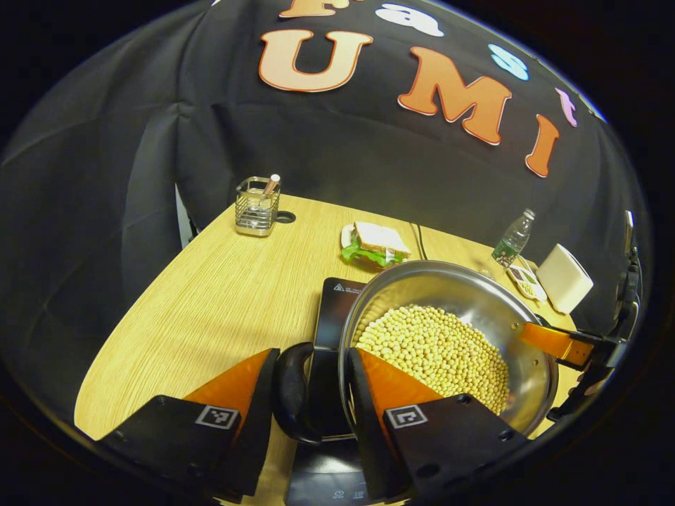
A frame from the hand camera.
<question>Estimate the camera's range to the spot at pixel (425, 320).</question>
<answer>about 25.3 centimetres</answer>
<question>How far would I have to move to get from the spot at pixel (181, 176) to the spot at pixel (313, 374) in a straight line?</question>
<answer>about 74.0 centimetres</answer>
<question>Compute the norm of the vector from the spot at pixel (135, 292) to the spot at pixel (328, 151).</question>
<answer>about 73.6 centimetres</answer>
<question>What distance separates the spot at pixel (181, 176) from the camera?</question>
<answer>about 56.2 centimetres</answer>
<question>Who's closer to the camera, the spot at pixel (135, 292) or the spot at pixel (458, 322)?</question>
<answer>the spot at pixel (458, 322)</answer>
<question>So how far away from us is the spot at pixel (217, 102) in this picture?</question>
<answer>about 47.4 centimetres</answer>
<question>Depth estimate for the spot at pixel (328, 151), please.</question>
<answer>about 61.1 centimetres</answer>
